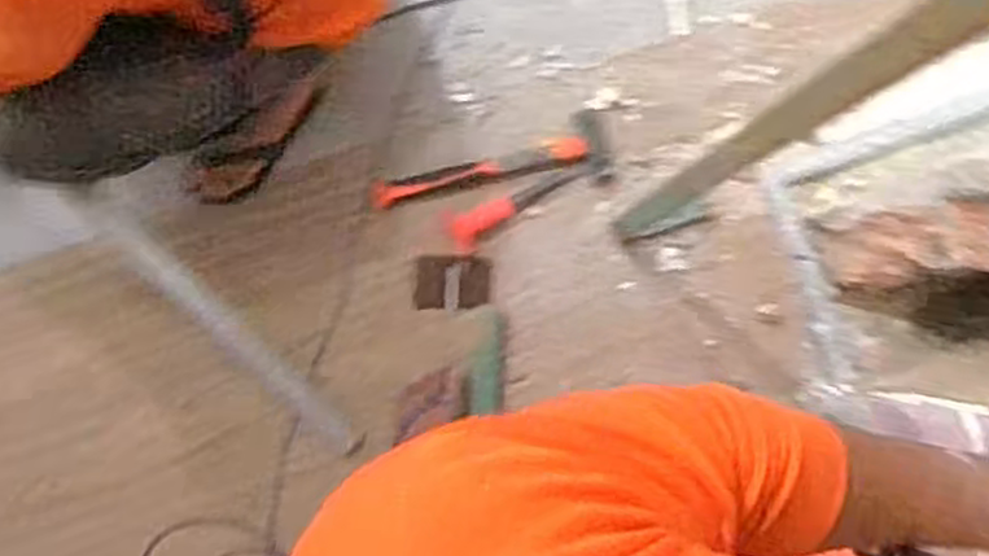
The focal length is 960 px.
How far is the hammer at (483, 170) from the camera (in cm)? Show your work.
Edges: (377, 185), (607, 141)
Real size across the view ≈ 36.8 cm
Size in the image = √((607 − 377)² + (185 − 141)²) = 234 px
Depth = focal length × real size / size in the image = 960 × 36.8 / 234 = 151.0 cm
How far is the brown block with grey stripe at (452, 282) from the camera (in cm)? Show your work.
Edges: (411, 283), (493, 282)
Real size across the view ≈ 12.8 cm
Size in the image = √((493 − 411)² + (283 − 282)²) = 82 px
Depth = focal length × real size / size in the image = 960 × 12.8 / 82 = 149.9 cm
